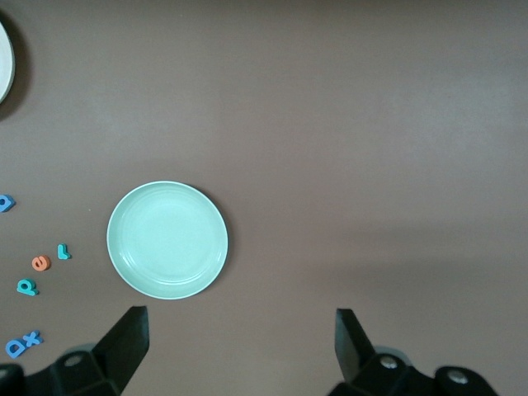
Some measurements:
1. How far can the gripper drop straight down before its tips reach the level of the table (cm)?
37.8 cm.
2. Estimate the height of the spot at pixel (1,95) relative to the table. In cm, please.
2.7 cm.
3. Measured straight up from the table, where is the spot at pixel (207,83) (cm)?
0.0 cm.
